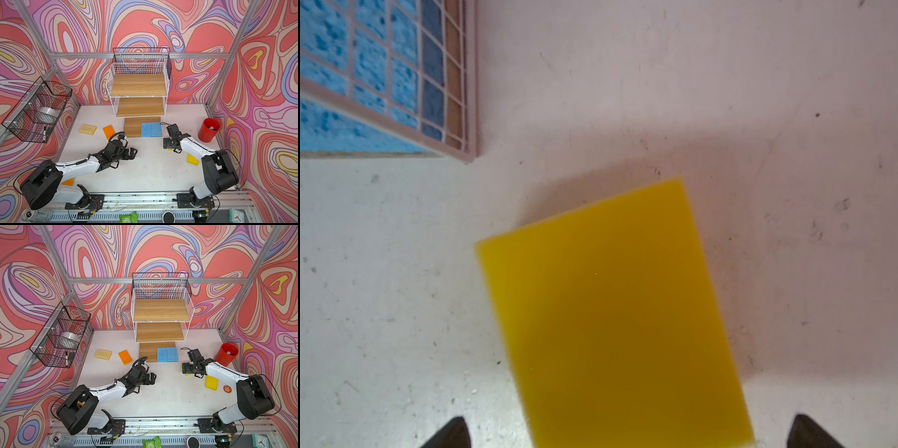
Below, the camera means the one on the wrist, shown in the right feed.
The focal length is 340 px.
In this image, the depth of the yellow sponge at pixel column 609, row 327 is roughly 0.11 meters.
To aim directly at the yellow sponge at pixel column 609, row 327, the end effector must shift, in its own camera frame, up.
